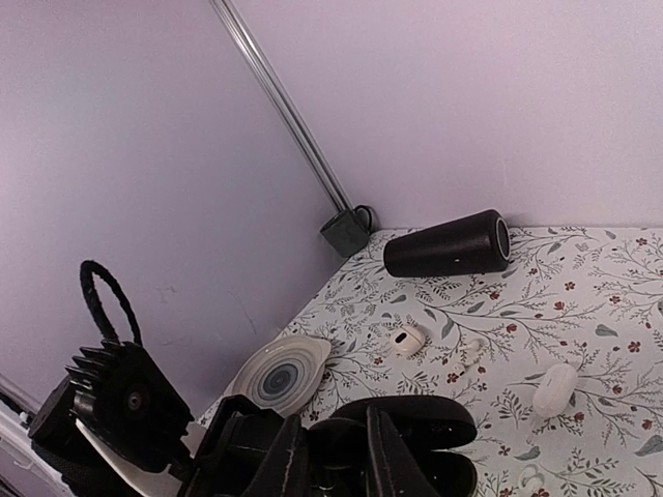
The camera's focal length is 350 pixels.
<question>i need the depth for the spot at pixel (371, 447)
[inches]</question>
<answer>Roughly 2.8in</answer>
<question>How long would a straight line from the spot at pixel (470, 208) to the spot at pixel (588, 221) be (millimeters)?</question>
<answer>Roughly 231mm</answer>
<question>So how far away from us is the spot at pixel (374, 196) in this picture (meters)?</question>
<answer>Roughly 0.805m</answer>
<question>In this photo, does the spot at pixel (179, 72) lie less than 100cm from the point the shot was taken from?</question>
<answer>Yes</answer>
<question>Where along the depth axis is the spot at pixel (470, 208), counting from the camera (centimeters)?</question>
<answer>Roughly 64.5cm</answer>
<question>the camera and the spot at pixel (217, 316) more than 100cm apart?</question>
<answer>No</answer>
